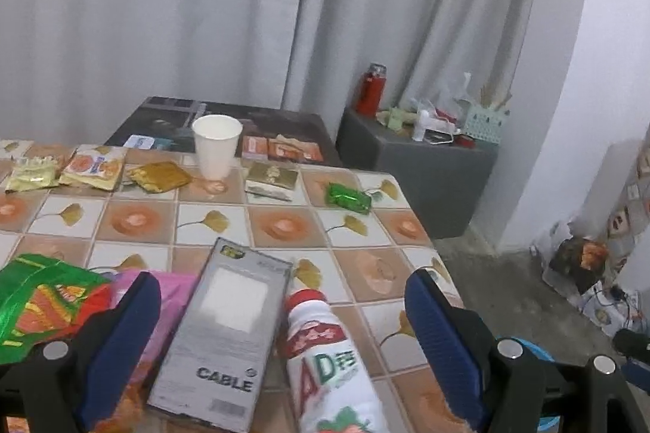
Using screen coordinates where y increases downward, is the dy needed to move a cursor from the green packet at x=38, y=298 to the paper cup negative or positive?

negative

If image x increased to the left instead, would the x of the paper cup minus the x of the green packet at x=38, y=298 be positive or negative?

negative

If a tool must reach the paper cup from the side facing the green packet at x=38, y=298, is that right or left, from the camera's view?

left

